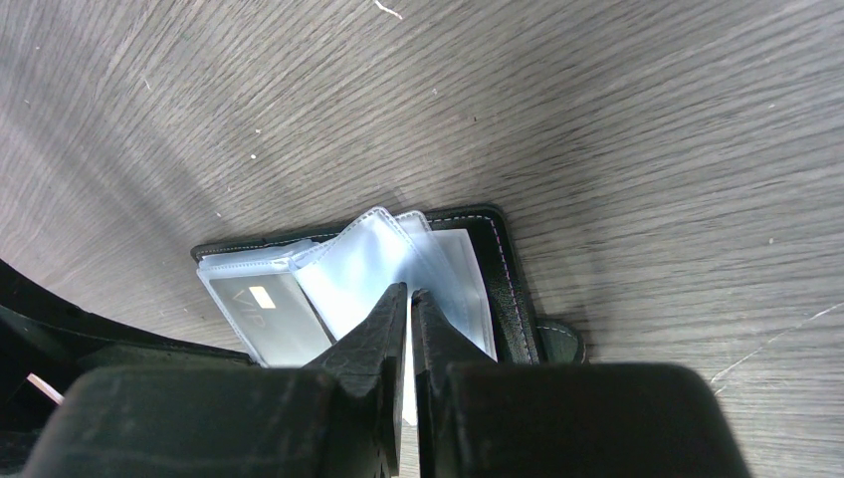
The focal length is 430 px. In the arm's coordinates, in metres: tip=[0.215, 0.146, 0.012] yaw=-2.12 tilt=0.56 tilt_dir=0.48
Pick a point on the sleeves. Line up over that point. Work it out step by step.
Sleeves: at (363, 254)
Where the gripper would land: (414, 288)
Gap right in the image ≈ -0.016 m
Gap up in the image ≈ 0.014 m
Image right, in the arm's axes = (cos(yaw), sin(yaw)) = (cos(-2.12), sin(-2.12)) = (-0.522, -0.853)
Image up, in the arm's axes = (-sin(yaw), cos(yaw)) = (0.853, -0.522)
Move = gap right * image right + gap up * image up = -0.016 * (-0.522, -0.853) + 0.014 * (0.853, -0.522) = (0.020, 0.006) m
Goal = tip + move = (0.215, 0.146) + (0.020, 0.006) = (0.235, 0.152) m
Distance to move = sqrt(0.020^2 + 0.006^2) = 0.021 m
Lined up before the move (within 0.02 m)? 0.021 >= 0.02, so no
